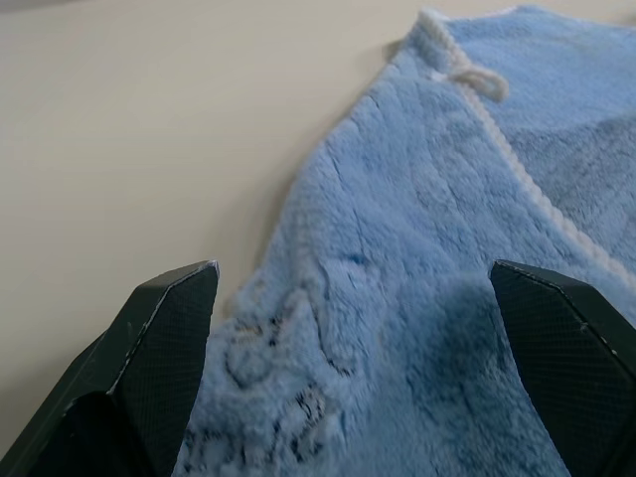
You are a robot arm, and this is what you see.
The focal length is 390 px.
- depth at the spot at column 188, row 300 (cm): 7.9
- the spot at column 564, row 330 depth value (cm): 7.1
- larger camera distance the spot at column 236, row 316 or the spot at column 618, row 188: spot at column 618, row 188
